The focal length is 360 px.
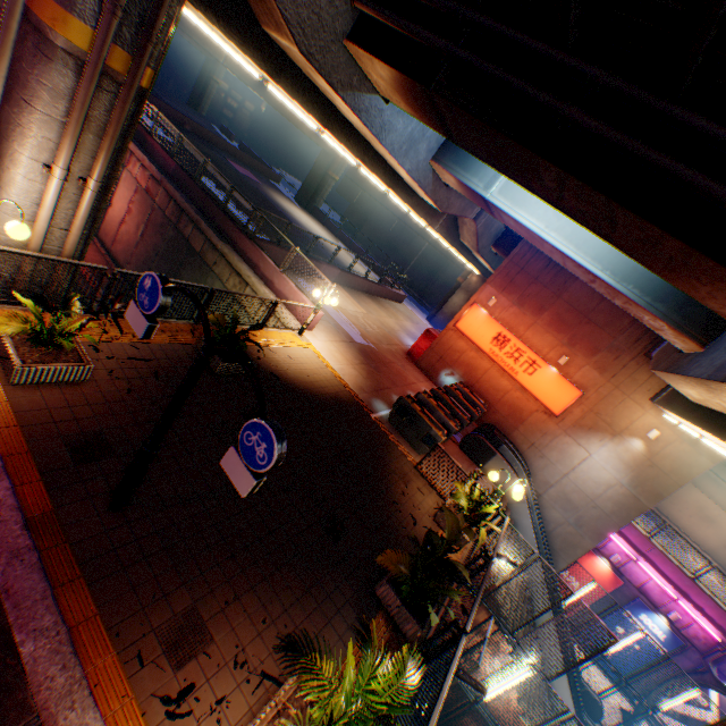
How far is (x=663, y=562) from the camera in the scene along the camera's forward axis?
1894 cm

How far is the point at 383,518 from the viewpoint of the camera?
29.1 feet

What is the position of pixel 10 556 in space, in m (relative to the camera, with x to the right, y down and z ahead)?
(-4.09, 2.24, 4.21)

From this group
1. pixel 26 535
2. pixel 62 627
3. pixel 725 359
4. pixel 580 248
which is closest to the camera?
pixel 62 627

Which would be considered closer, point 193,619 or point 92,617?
point 92,617

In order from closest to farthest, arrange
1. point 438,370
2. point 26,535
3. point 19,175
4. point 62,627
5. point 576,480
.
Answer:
point 62,627 < point 26,535 < point 19,175 < point 576,480 < point 438,370

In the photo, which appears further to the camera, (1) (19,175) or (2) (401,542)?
(2) (401,542)

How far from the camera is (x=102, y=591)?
14.9 ft

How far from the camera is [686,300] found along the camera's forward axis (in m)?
9.20

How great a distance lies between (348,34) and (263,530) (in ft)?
33.2

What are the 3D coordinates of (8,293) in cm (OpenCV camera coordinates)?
(-724, -143, 742)

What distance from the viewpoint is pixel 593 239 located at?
10.1m

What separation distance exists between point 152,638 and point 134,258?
21039 mm

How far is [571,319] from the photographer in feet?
56.0

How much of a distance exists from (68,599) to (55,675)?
752 millimetres

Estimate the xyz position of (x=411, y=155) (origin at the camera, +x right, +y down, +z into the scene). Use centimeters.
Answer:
(154, -661, 1159)

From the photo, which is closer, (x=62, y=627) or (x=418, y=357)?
(x=62, y=627)

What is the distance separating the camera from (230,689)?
15.0 feet

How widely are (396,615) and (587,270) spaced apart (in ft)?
32.8

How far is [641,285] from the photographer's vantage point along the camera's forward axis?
9.64 m

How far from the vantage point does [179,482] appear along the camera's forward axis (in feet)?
20.6

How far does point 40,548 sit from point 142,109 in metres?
8.03

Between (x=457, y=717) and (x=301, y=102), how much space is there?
18.5m
